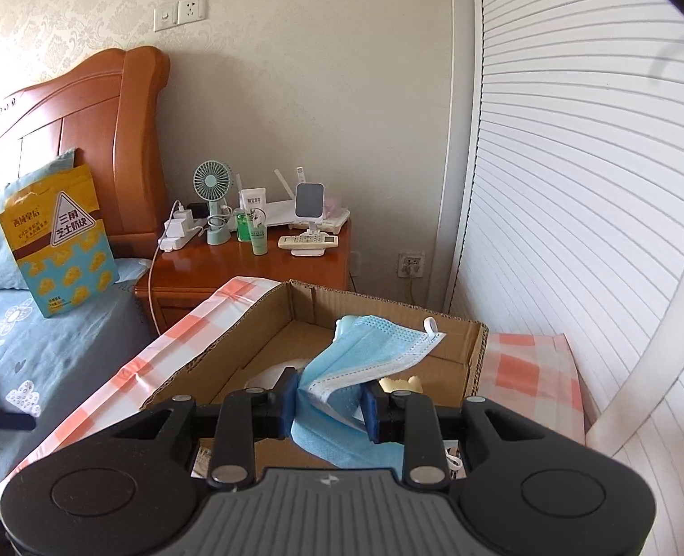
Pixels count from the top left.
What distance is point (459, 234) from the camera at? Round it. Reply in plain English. From where the picture was taken, point (459, 234) is about 96 centimeters away.
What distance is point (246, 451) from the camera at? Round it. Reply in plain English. From where the picture was taken, point (246, 451) is about 6 centimeters away.
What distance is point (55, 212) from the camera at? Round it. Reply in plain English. From where the picture was taken, point (55, 212) is about 52 centimeters away.
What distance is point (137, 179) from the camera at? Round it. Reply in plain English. From where the picture was taken, point (137, 179) is about 72 centimeters away.
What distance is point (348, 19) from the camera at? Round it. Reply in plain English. From where the picture was taken, point (348, 19) is about 70 centimeters away.
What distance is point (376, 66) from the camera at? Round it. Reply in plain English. From where the picture was taken, point (376, 66) is about 77 centimeters away.
